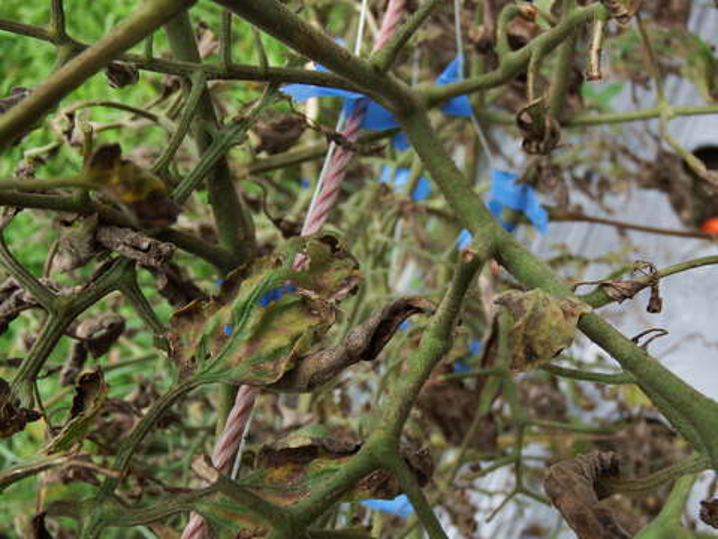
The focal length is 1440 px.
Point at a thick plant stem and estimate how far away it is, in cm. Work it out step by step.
Location: (219, 177)
Edge pixels: (177, 18), (243, 261)
Size in pixels = √((243 - 177)² + (261 - 18)²) = 252 px
Real size ≈ 11.2 cm
Distance = focal length · real size / size in pixels = 1440 · 11.2 / 252 = 64.0 cm
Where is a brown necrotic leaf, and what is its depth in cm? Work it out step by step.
Location: (265, 313)
Edge pixels: (183, 367), (353, 259)
Size in pixels = √((353 - 183)² + (367 - 259)²) = 201 px
Real size ≈ 7.6 cm
Distance = focal length · real size / size in pixels = 1440 · 7.6 / 201 = 54.4 cm
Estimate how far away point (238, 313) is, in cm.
54.1
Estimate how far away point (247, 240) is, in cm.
65.5
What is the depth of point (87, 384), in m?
0.52
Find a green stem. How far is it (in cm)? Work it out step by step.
Location: (181, 123)
Edge pixels: (159, 174), (204, 72)
Size in pixels = √((204 - 159)² + (174 - 72)²) = 111 px
Real size ≈ 4.4 cm
Distance = focal length · real size / size in pixels = 1440 · 4.4 / 111 = 57.1 cm
